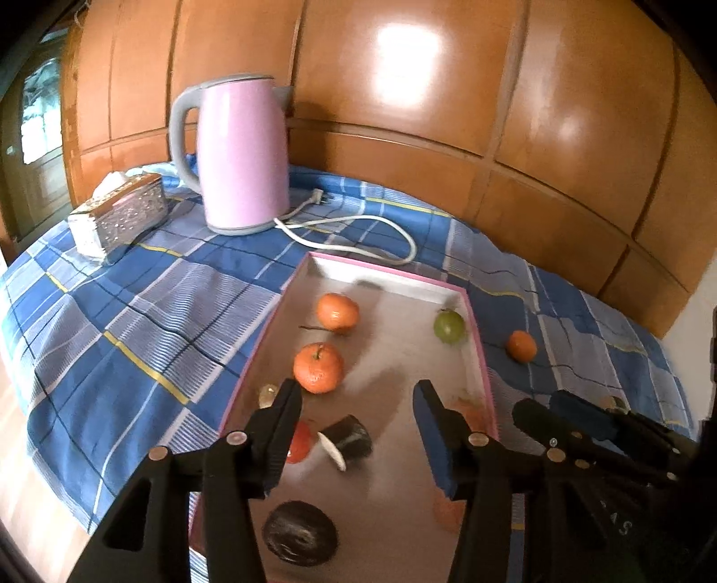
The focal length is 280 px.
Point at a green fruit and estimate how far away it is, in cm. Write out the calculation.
Position in the image: (449, 326)
Opposite edges: (439, 339), (459, 314)
Size in pixels = sqrt((459 - 439)^2 + (339 - 314)^2) = 32 px
True size ≈ 3.2 cm
Distance from the camera = focal length * true size / size in pixels = 280 * 3.2 / 32 = 28.0 cm
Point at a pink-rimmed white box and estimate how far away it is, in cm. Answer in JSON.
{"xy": [379, 502], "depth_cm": 15.4}
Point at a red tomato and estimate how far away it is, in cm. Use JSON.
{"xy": [302, 442], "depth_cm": 16.0}
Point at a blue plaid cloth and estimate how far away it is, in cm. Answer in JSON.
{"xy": [128, 357], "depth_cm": 19.9}
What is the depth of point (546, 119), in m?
0.304
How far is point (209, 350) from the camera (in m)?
0.225
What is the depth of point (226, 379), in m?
0.209
